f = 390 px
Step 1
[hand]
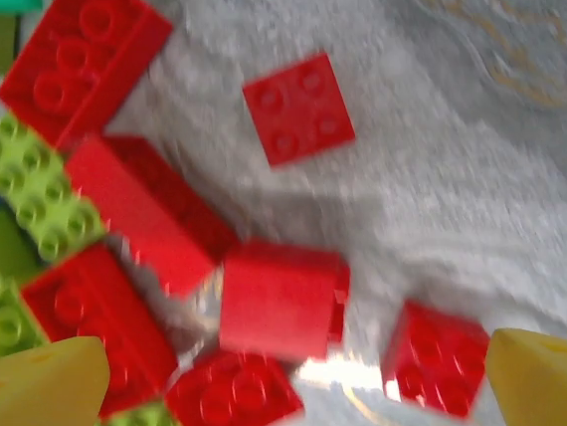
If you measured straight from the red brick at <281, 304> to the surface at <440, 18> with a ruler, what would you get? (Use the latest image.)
4.6 in
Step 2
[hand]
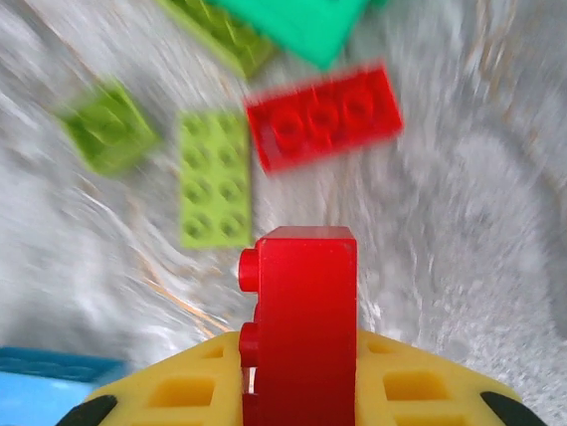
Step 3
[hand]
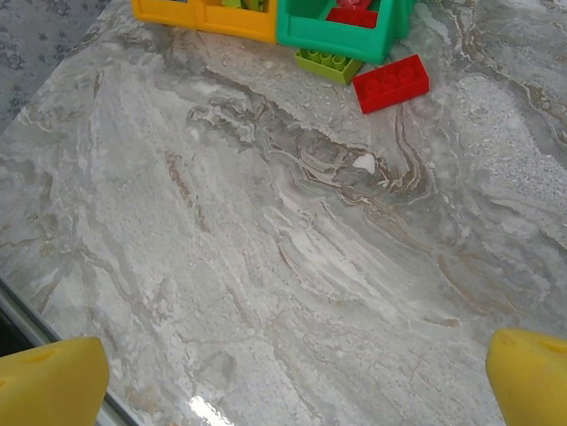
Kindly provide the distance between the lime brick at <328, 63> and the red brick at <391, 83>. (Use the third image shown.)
2.9 in
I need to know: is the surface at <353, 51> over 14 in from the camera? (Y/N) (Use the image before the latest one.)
N
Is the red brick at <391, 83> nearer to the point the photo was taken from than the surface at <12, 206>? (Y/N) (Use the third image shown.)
Y
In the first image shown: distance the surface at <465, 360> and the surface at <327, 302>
2.2 in
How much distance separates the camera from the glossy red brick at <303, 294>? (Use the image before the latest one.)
2.9 in
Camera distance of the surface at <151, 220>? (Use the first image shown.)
5.3 in
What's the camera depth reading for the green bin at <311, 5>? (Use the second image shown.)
5.9 in
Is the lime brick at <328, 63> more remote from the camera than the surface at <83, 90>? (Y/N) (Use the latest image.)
N
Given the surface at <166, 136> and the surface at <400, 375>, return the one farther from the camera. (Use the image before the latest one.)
The surface at <166, 136>
